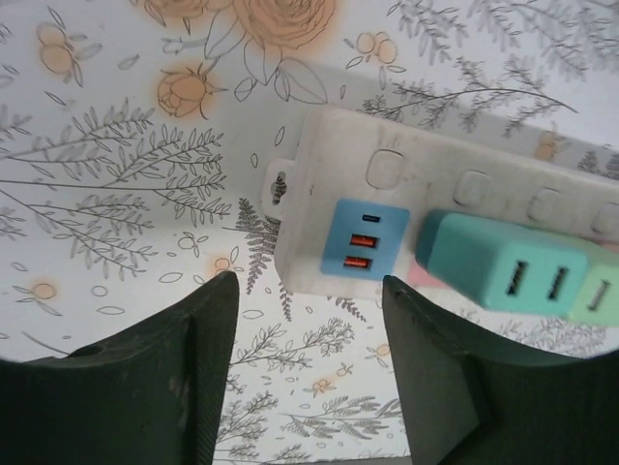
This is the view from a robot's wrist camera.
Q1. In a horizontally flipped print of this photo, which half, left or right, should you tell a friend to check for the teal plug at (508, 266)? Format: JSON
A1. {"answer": "left"}

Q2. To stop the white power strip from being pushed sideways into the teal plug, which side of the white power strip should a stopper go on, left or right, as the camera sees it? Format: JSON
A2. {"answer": "right"}

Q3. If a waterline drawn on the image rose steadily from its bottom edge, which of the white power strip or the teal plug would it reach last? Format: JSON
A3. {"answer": "the white power strip"}

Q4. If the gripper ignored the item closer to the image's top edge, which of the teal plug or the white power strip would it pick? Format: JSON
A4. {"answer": "the teal plug"}

